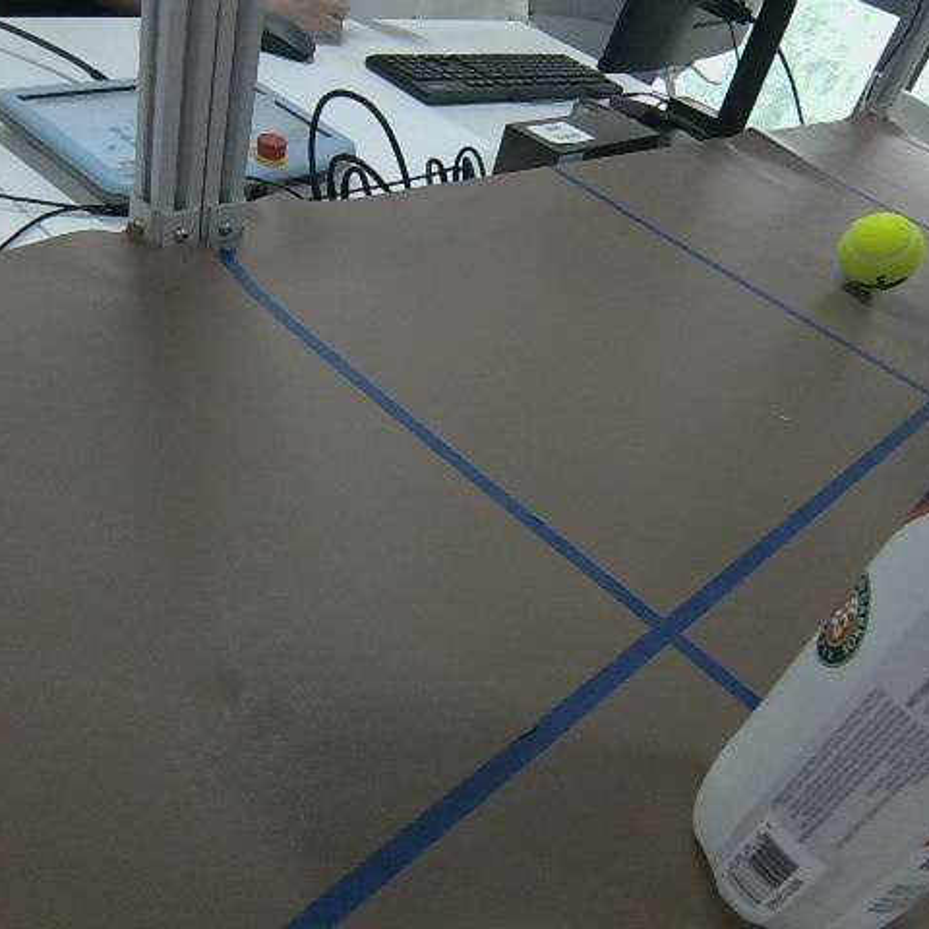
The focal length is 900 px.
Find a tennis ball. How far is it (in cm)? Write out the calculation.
Position in the image: (883, 242)
Endpoints: (882, 213), (882, 289)
Size in the image = 289 - 213 = 76 px
True size ≈ 6.5 cm
Distance = focal length * true size / size in the image = 900 * 6.5 / 76 = 77.0 cm
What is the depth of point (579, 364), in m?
0.578
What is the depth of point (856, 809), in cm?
26.0
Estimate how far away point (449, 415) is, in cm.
50.0
